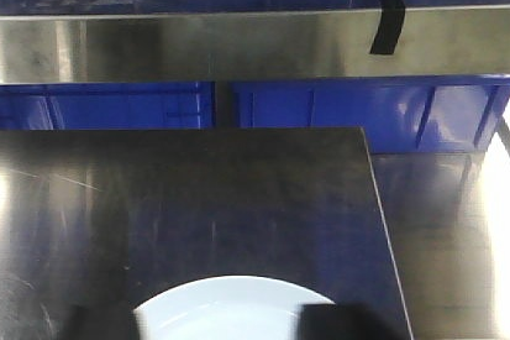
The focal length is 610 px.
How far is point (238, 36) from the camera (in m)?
0.454
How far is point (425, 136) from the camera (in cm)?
105.8
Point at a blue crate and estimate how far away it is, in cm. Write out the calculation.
Pixel: (438, 114)
Endpoints: (238, 119), (501, 112)
Apparent size = sqrt((501 - 238)^2 + (119 - 112)^2) = 263 px
True size ≈ 44.1 cm
Distance = focal length * true size / apparent size = 610 * 44.1 / 263 = 102.3 cm
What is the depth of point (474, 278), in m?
0.889
